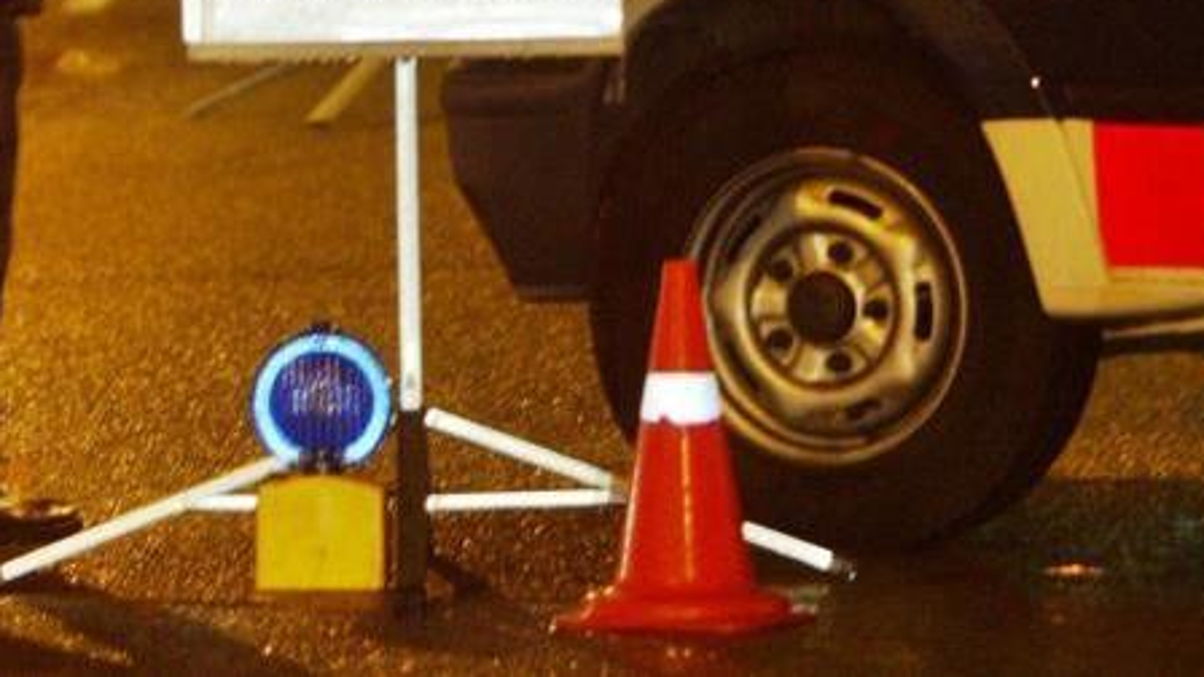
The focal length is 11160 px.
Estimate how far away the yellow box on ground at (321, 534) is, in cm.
1611.3
